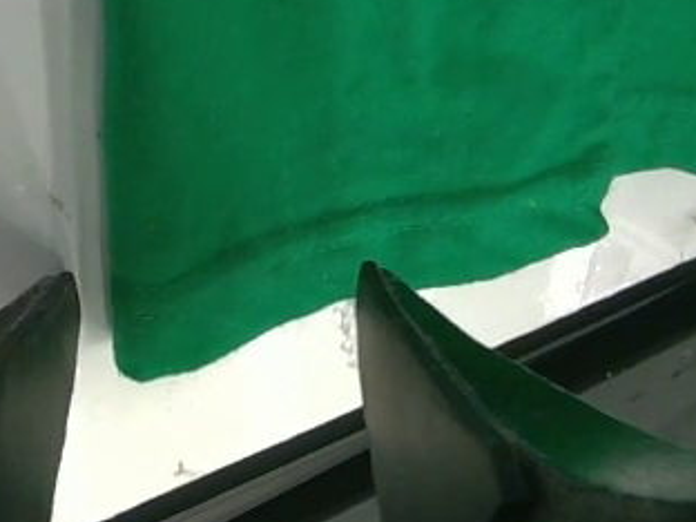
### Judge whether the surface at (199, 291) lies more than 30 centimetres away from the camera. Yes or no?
no

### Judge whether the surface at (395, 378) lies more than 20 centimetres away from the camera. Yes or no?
no

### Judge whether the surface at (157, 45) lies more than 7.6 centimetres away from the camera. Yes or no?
yes

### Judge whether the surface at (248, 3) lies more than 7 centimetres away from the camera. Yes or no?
yes

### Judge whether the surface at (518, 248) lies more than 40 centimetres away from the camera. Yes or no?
no

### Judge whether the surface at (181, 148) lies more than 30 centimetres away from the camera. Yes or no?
no

